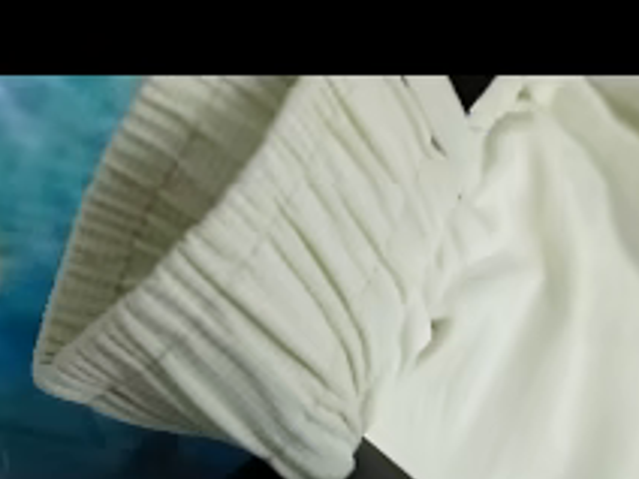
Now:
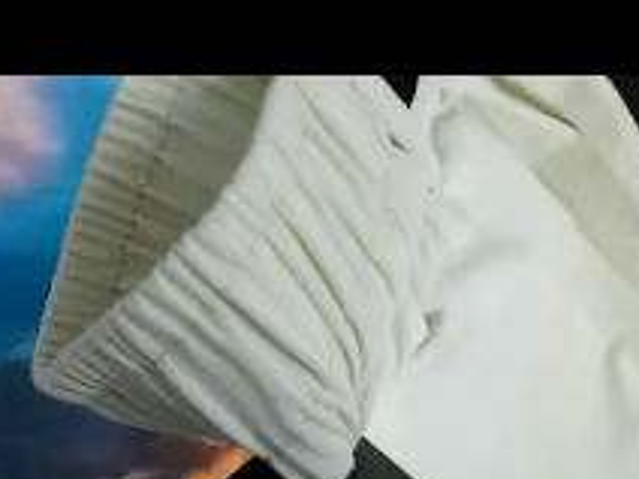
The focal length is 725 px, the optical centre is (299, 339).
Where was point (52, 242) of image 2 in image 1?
hidden
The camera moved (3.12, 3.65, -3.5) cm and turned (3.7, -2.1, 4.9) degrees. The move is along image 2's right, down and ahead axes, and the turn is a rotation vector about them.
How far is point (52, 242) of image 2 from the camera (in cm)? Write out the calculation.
Match in image 1: hidden, so can't triangulate
Estimated depth ≈ 20.1 cm
